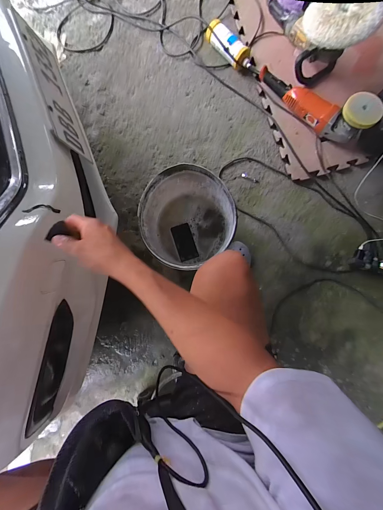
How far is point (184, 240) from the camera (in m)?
0.860
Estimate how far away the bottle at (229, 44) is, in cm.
103.1
